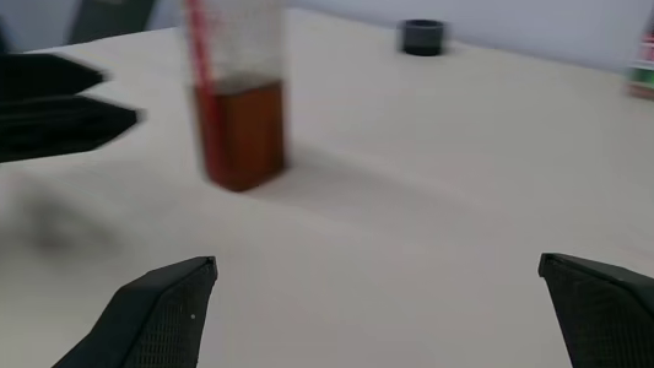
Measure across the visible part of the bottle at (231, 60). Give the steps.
True size ~ 5.8 cm
Edges: (191, 61), (282, 60)
Apparent size = sqrt((282 - 191)**2 + (61 - 60)**2) = 91 px
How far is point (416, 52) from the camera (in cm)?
62.5
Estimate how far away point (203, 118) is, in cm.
30.0
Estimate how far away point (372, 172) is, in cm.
34.8
